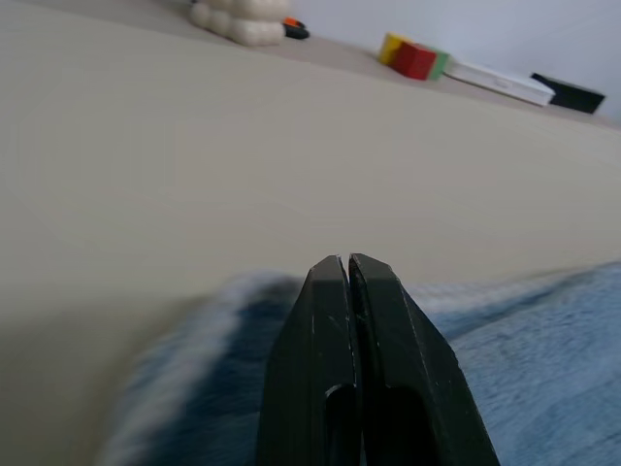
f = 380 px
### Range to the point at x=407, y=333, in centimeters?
6.8 centimeters

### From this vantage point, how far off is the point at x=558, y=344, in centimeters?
11.3 centimeters

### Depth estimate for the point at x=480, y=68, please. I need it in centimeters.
64.1 centimeters

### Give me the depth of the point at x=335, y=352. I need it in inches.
2.5 inches

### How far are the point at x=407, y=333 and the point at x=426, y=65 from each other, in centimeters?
55.8 centimeters

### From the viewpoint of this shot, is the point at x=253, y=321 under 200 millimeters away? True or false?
true

